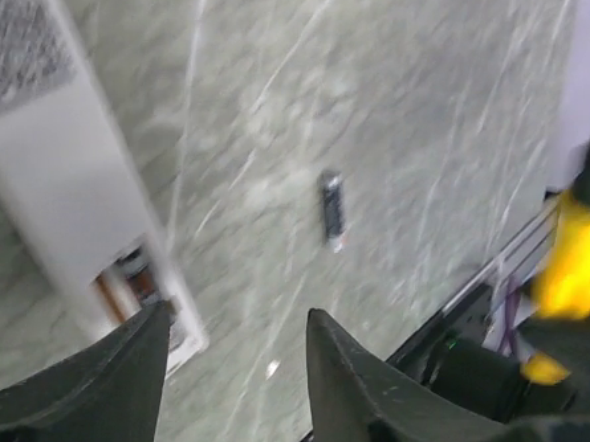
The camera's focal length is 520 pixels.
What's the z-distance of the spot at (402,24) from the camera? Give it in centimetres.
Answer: 29 centimetres
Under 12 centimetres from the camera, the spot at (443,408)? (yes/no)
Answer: yes
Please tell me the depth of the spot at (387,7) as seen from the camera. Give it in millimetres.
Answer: 275 millimetres
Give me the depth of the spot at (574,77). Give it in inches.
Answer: 22 inches
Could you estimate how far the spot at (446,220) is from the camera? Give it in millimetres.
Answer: 400 millimetres
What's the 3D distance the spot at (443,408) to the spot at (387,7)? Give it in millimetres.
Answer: 240 millimetres
